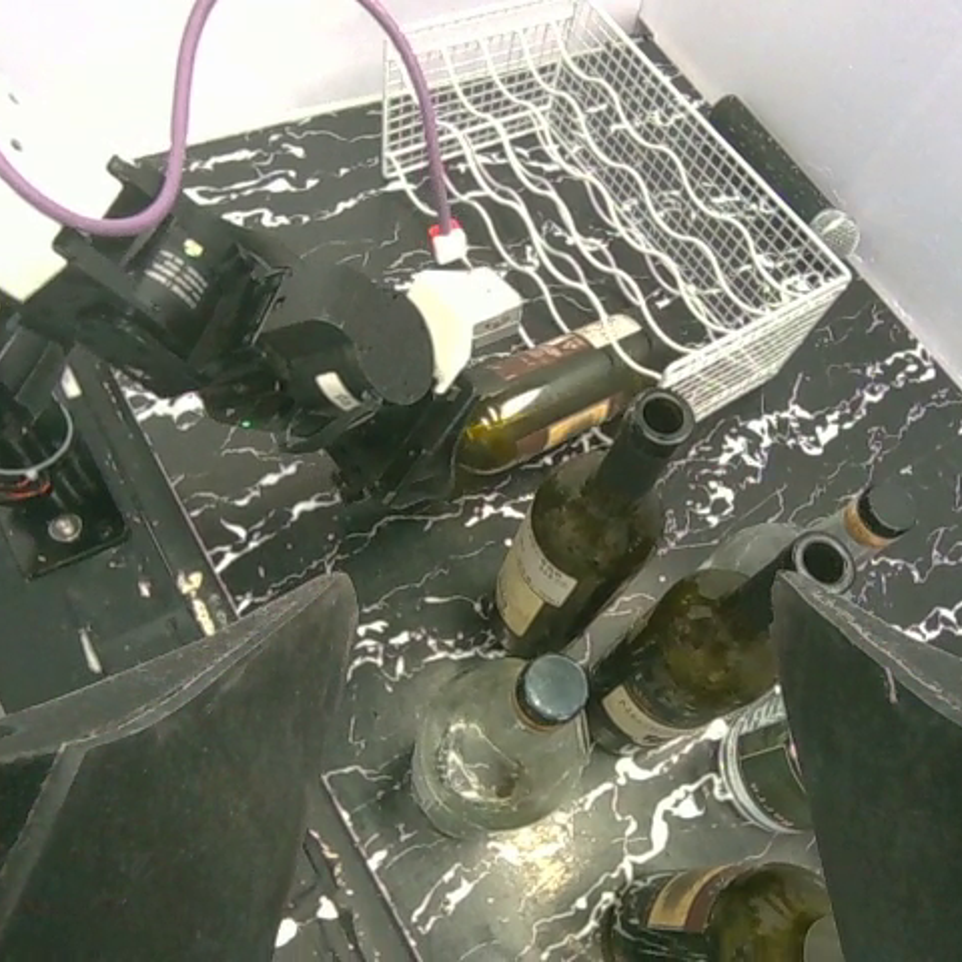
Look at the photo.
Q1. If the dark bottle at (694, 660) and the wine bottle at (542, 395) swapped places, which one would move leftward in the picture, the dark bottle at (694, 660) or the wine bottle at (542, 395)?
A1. The dark bottle

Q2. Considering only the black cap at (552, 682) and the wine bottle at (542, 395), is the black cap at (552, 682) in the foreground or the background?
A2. The foreground

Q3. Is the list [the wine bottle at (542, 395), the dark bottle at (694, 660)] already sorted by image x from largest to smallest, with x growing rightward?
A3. No

